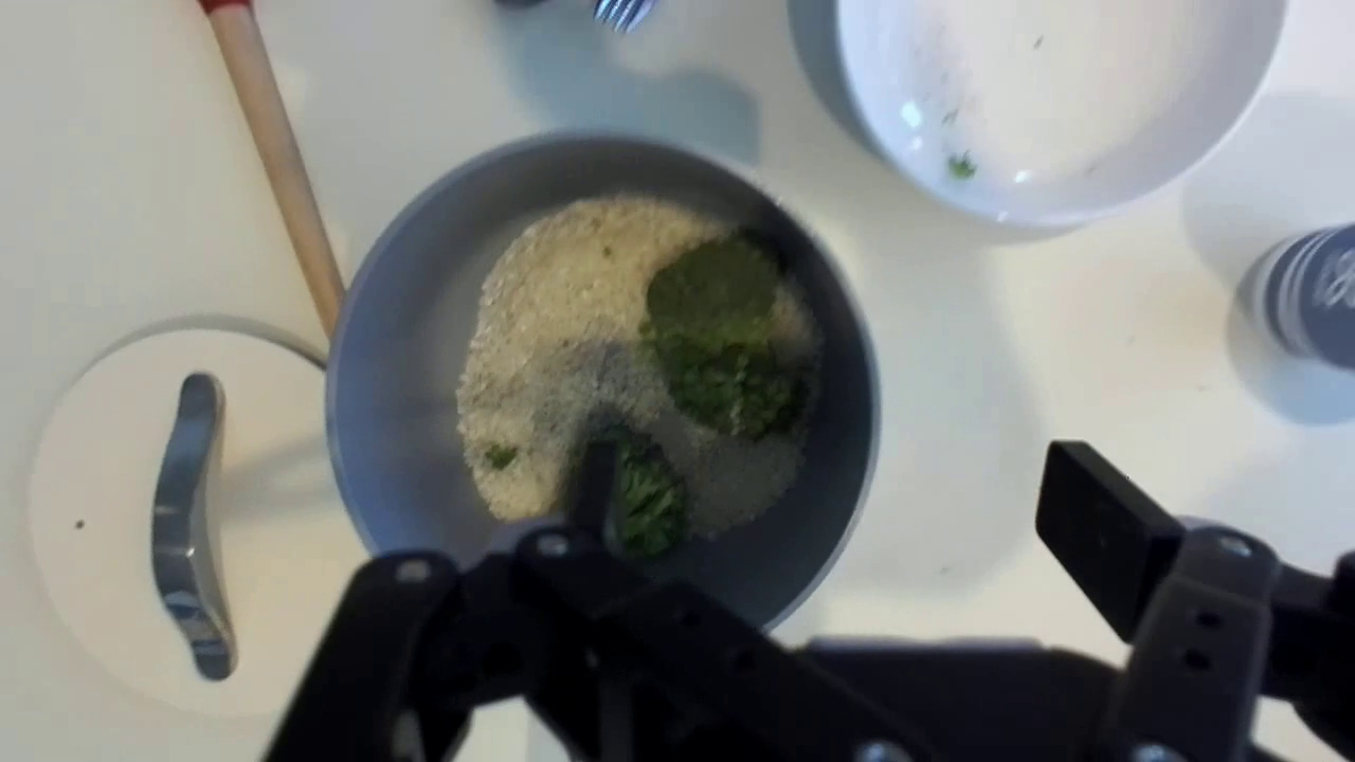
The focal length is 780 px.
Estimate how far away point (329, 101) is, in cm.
37.8
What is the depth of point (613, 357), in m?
0.375
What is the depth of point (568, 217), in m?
0.366
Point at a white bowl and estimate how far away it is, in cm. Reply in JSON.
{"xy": [1075, 96], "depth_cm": 36.0}
